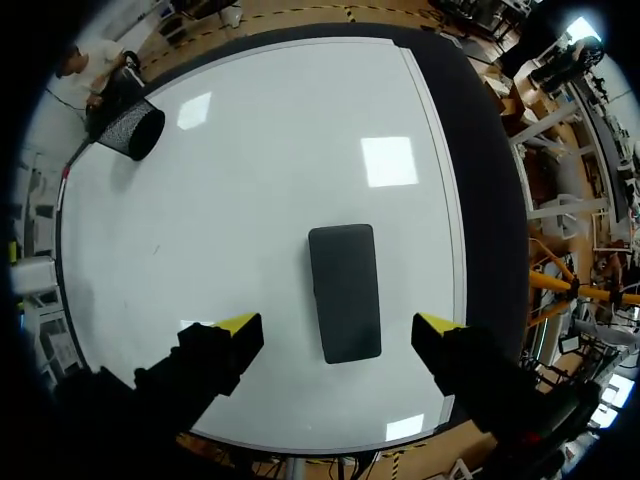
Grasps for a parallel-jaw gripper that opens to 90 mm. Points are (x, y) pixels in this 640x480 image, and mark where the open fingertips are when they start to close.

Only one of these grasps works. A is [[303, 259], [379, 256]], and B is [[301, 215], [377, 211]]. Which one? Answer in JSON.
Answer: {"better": "A", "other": "slips"}

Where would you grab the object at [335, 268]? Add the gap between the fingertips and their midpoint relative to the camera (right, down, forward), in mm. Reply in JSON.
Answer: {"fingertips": [[304, 294], [384, 285]], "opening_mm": 70, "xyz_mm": [10, 43, 177]}

